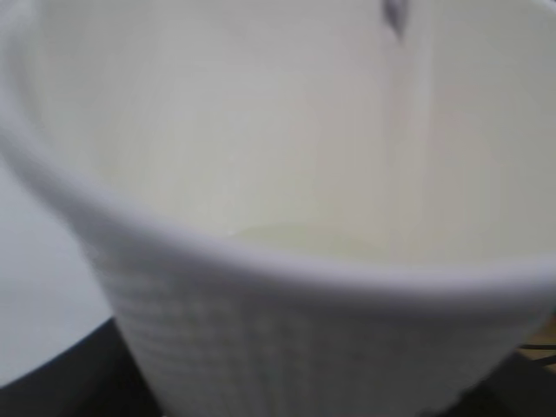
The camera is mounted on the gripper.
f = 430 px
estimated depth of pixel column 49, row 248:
13.1 inches
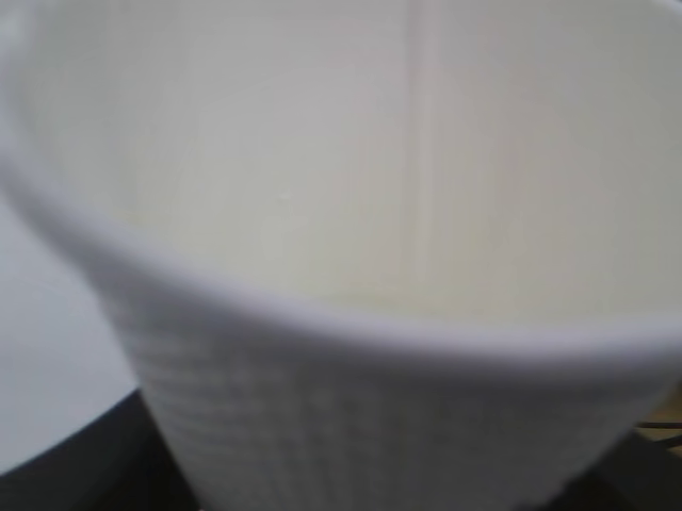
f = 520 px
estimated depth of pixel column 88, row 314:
13.1 inches
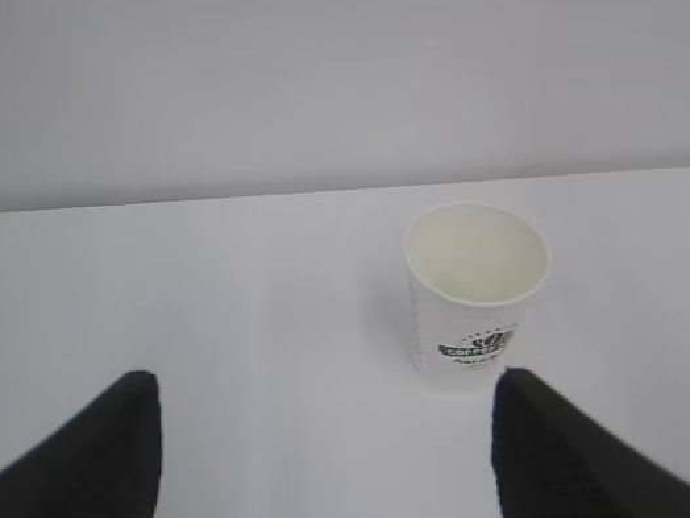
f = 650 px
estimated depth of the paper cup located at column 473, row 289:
18.5 inches
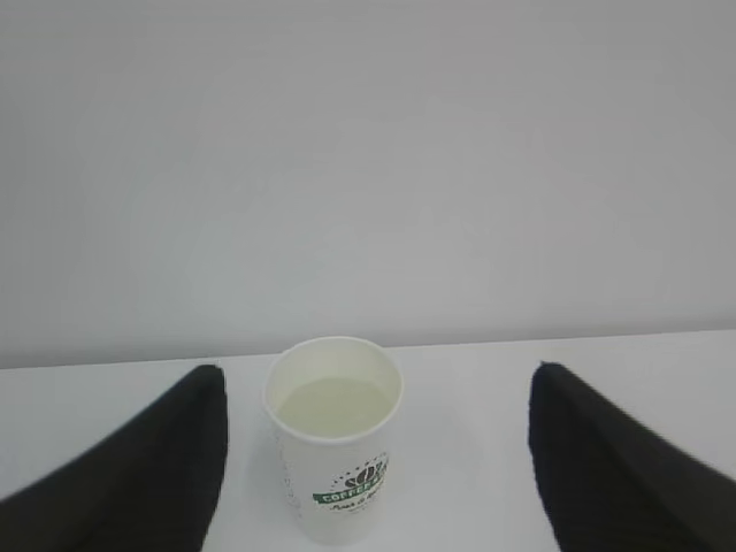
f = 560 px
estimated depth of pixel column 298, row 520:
14.9 inches
